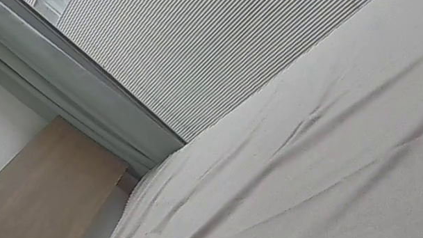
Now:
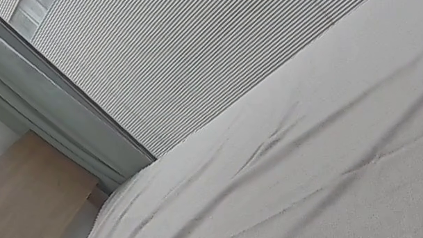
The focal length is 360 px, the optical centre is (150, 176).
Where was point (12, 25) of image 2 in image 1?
[38, 11]
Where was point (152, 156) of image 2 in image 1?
[182, 140]
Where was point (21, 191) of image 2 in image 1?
[50, 176]
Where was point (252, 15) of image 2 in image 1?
out of view
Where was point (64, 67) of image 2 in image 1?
[92, 52]
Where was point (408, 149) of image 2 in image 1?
out of view
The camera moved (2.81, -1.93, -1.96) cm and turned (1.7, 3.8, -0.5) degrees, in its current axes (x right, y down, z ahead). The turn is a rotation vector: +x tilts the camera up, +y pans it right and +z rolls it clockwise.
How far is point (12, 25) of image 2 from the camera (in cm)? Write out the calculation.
Same point in image 1: (38, 11)
Lens distortion: too large to triangulate
Estimated depth ≈ 145.8 cm
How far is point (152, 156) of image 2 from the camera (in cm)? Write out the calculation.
Same point in image 1: (182, 140)
Lens distortion: small
With the camera's turn undone = (182, 140) rotated by (-1.7, -3.8, 0.5) degrees = (158, 151)
Shift in x = 158 - 152 = 6 px, too small to triangulate
Estimated depth ≈ 155.2 cm
